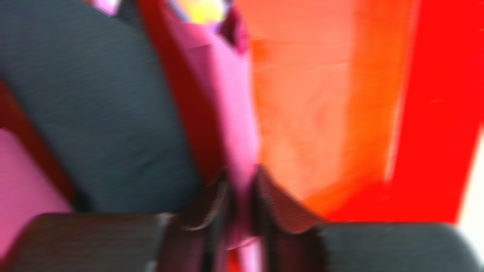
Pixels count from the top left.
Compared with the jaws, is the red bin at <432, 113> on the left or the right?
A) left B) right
B
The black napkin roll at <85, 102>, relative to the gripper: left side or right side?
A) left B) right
A
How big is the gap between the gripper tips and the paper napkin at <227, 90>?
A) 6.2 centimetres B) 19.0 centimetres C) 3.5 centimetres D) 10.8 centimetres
A
